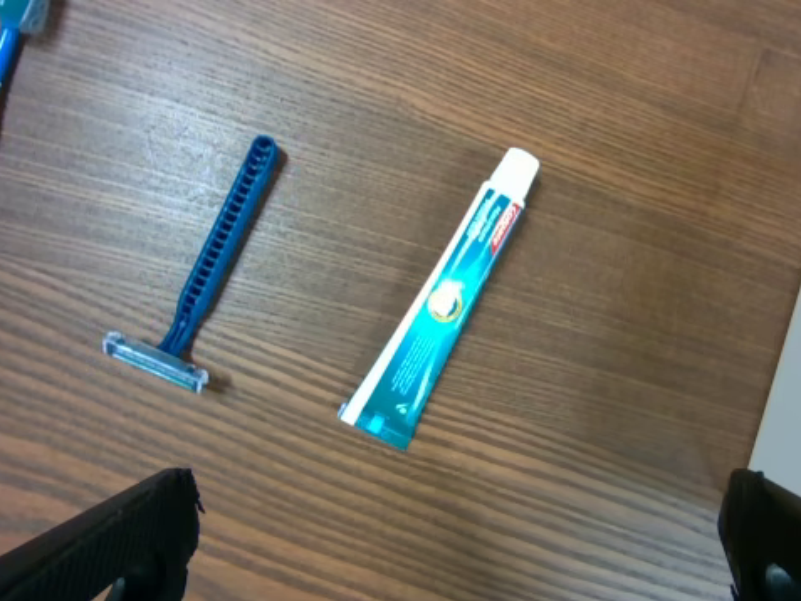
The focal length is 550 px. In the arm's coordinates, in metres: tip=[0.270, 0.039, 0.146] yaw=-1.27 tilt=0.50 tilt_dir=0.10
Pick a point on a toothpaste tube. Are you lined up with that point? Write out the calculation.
Toothpaste tube: at (385, 405)
Going straight down, the gripper lands at: (423, 389)
Gap right in the image ~ -0.016 m
Gap up in the image ~ -0.008 m
Image right, in the arm's axes = (cos(yaw), sin(yaw)) = (cos(-1.27), sin(-1.27)) = (0.296, -0.955)
Image up, in the arm's axes = (-sin(yaw), cos(yaw)) = (0.955, 0.296)
Move = gap right * image right + gap up * image up = -0.016 * (0.296, -0.955) + (-0.008) * (0.955, 0.296) = (-0.012, 0.013) m
Goal = tip + move = (0.270, 0.039) + (-0.012, 0.013) = (0.258, 0.052) m
Distance to move = sqrt((-0.012)**2 + 0.013**2) = 0.018 m
Lined up (within 0.02 m)? 0.018 < 0.02, so yes
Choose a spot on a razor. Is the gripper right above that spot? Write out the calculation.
Razor: at (157, 360)
Going straight down, the gripper lands at: (423, 389)
Gap right in the image ~ -0.110 m
Gap up in the image ~ 0.013 m
Image right, in the arm's axes = (cos(yaw), sin(yaw)) = (cos(-1.27), sin(-1.27)) = (0.296, -0.955)
Image up, in the arm's axes = (-sin(yaw), cos(yaw)) = (0.955, 0.296)
Move = gap right * image right + gap up * image up = -0.110 * (0.296, -0.955) + 0.013 * (0.955, 0.296) = (-0.020, 0.109) m
Goal = tip + move = (0.270, 0.039) + (-0.020, 0.109) = (0.250, 0.148) m
Distance to move = sqrt((-0.020)**2 + 0.109**2) = 0.111 m
Lined up (within 0.02 m)? 0.111 >= 0.02, so no
